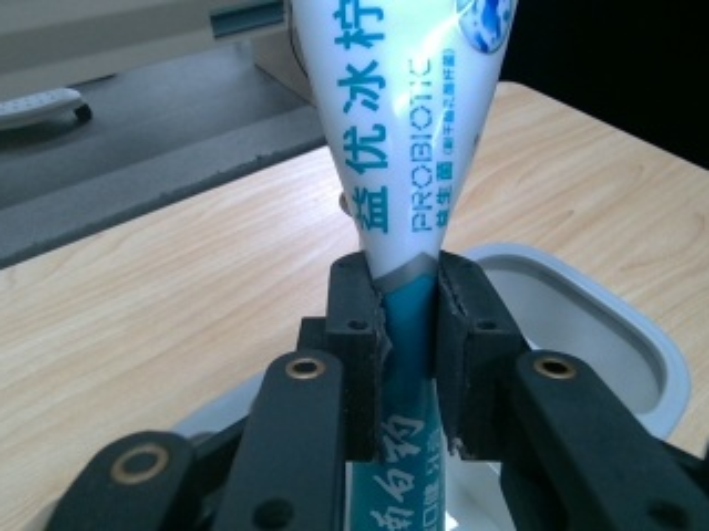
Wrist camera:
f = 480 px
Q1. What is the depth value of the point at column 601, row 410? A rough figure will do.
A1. The point at column 601, row 410 sits about 6 cm away.

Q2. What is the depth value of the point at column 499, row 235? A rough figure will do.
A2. The point at column 499, row 235 sits about 34 cm away.

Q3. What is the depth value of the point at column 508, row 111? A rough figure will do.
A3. The point at column 508, row 111 sits about 46 cm away.

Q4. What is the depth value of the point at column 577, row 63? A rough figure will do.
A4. The point at column 577, row 63 sits about 122 cm away.

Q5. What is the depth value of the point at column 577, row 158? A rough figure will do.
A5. The point at column 577, row 158 sits about 41 cm away.

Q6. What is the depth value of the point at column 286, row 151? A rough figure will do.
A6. The point at column 286, row 151 sits about 155 cm away.

